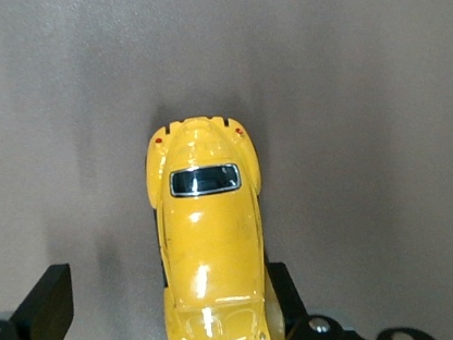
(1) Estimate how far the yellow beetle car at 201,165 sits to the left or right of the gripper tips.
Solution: right: 1.3 centimeters
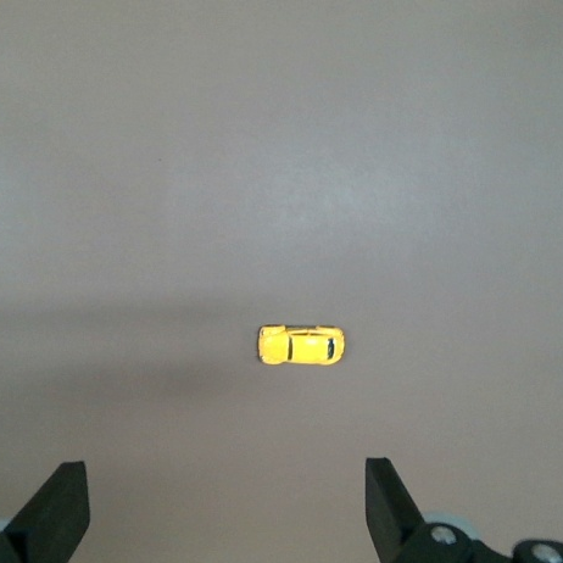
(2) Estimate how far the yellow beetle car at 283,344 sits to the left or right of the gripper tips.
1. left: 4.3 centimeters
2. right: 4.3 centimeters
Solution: 2
